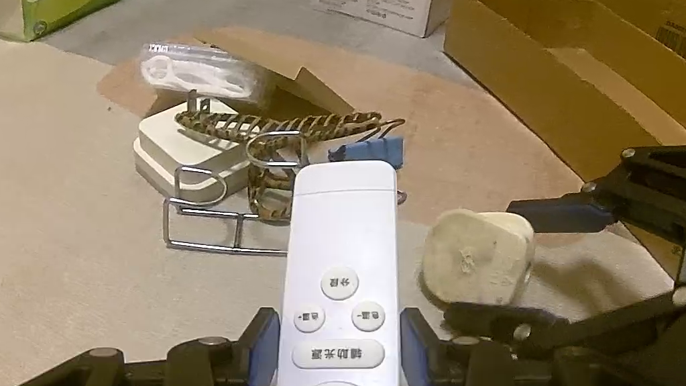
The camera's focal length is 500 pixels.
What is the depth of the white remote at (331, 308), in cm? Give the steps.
Physical span ≈ 3.6 cm
Opposite edges: (281, 308), (399, 308)
Span in pixels = 399 - 281 = 118 px
Depth = focal length · physical span / span in pixels = 500 · 3.6 / 118 = 15.3 cm
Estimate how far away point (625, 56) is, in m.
0.47
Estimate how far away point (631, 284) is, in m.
0.26
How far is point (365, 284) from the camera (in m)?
0.15
